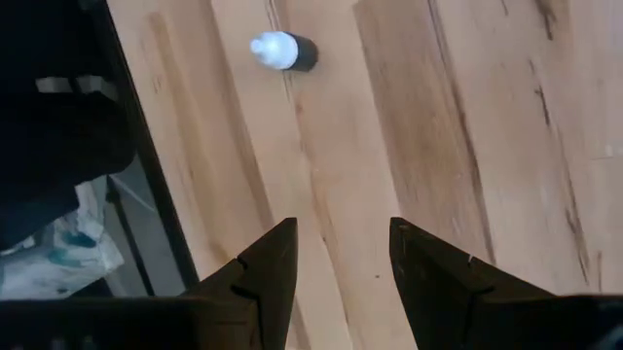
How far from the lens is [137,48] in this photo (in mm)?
235

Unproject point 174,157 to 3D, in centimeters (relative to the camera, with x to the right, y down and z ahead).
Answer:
(-11.0, -1.5, 24.5)

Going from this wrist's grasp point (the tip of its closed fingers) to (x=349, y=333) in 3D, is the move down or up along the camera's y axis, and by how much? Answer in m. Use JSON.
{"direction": "down", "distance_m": 0.089}

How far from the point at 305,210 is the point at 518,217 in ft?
0.39

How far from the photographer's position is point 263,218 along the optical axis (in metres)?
0.22

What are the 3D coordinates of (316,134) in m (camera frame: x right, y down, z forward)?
(0.001, -0.025, 0.190)

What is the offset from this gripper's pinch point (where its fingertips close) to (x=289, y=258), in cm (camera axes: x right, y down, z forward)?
(-1.8, 0.4, -2.2)

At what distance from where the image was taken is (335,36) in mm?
172

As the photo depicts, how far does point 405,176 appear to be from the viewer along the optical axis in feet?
0.57

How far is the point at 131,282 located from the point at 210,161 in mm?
1926

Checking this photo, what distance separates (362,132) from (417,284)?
0.361 feet

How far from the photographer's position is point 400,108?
0.17 metres

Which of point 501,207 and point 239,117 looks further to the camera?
point 239,117

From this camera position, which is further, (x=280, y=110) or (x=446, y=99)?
(x=280, y=110)

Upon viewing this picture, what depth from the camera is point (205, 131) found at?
0.23 meters

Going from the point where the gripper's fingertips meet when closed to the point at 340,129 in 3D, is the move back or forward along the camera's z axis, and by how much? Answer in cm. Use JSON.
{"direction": "forward", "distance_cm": 7.4}

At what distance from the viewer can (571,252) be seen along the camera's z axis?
0.487 ft

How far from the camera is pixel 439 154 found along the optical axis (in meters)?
0.16

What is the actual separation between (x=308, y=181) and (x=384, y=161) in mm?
50

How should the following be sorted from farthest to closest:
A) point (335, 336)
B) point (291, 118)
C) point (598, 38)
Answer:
point (335, 336)
point (291, 118)
point (598, 38)

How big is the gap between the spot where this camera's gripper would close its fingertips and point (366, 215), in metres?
0.08

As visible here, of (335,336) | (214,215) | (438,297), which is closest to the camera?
(438,297)

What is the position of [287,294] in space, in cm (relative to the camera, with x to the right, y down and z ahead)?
(-0.8, 3.2, 8.6)

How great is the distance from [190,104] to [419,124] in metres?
0.16

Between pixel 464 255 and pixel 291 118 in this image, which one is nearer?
pixel 464 255

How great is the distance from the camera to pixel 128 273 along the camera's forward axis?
5.833 ft

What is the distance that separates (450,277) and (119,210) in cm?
194.5
